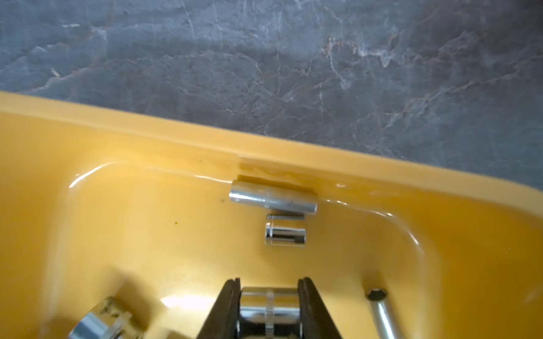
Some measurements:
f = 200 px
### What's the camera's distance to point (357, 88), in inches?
4.7

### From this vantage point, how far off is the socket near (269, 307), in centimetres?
8.2

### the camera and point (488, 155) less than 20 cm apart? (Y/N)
Y

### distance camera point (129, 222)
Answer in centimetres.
12.1

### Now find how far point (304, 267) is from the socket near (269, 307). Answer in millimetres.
37

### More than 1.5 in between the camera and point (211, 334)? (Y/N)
Y

